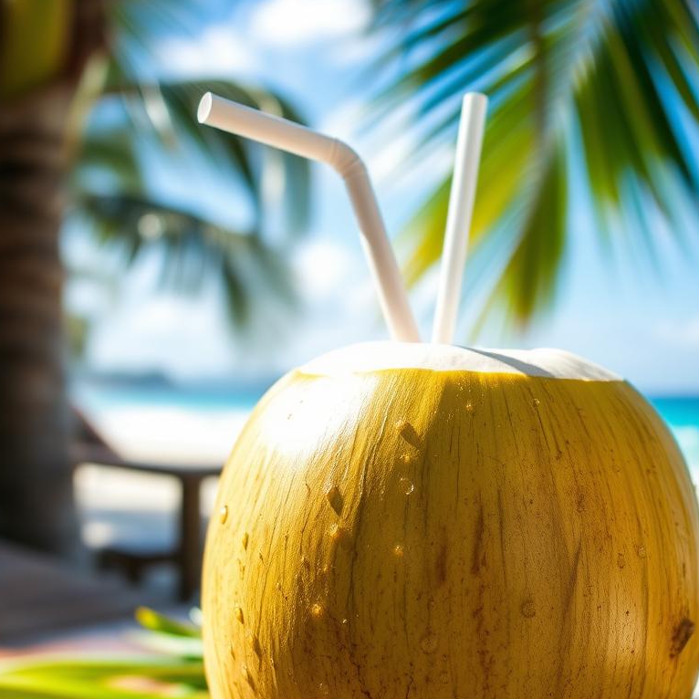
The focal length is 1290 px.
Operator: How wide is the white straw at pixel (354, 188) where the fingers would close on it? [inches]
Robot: 0.4
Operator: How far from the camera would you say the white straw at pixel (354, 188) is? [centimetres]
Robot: 49.2
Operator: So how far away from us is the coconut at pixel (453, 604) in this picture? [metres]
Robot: 0.422
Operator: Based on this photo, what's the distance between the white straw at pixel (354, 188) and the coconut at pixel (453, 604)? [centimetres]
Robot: 16.9
